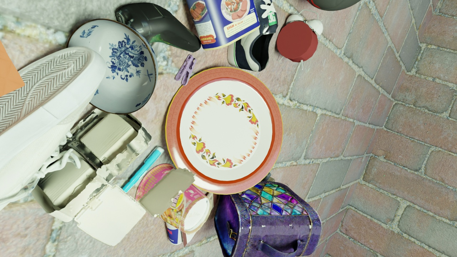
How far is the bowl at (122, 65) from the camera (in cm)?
39.8
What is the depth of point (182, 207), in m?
0.533
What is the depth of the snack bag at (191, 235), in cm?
73.6
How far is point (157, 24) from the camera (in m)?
0.439
